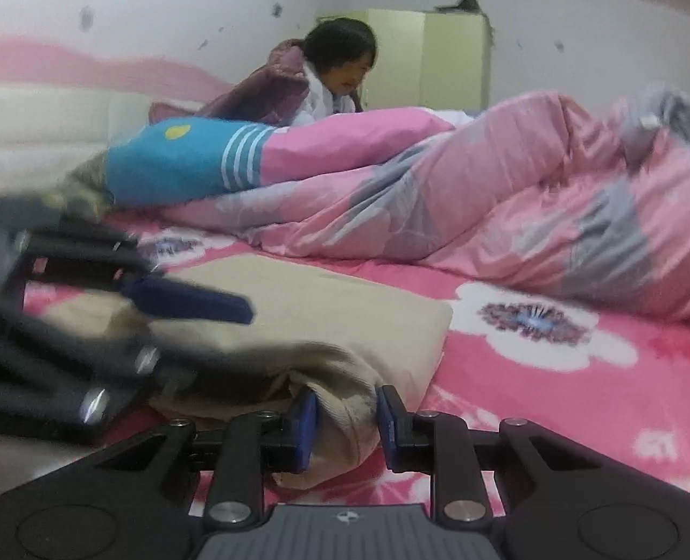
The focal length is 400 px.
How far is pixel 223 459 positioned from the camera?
0.236 feet

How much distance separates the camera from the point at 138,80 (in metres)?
1.178

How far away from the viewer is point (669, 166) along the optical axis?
463 mm

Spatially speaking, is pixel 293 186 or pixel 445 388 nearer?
pixel 445 388

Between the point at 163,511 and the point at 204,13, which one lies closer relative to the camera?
the point at 163,511

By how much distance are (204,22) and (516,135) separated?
4.890 ft

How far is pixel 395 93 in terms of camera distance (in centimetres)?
202.5

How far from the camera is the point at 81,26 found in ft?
2.993

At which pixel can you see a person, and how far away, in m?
[341, 66], 1.065 m

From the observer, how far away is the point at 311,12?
2.051 meters

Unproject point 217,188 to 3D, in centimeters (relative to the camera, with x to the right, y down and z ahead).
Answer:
(-23.5, -17.2, 71.3)

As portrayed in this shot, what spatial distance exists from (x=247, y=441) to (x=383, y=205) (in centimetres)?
52.2

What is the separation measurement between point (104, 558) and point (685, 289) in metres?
0.607

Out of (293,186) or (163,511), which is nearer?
(163,511)

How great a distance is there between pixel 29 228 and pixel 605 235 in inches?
22.39

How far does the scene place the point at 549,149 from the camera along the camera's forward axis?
58.3 cm

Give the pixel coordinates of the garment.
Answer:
[330,303]

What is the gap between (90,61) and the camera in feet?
3.223

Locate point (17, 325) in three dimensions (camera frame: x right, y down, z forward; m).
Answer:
(-0.102, 0.013, 0.095)
